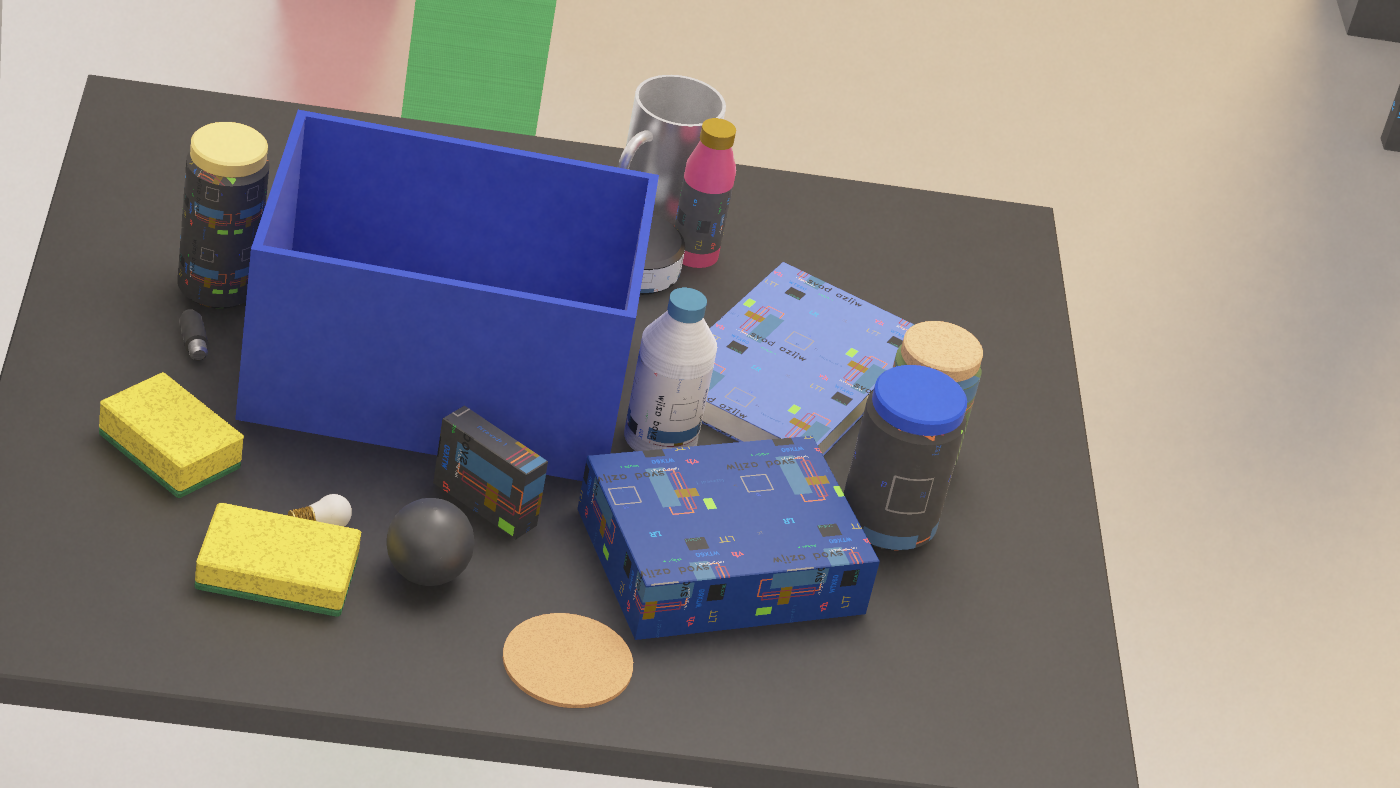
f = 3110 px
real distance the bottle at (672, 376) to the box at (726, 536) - 0.16 m
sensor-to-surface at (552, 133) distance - 4.50 m
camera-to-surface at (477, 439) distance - 2.42 m
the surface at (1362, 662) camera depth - 3.88 m
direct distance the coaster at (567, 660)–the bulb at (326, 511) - 0.23 m
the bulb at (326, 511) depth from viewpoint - 2.39 m
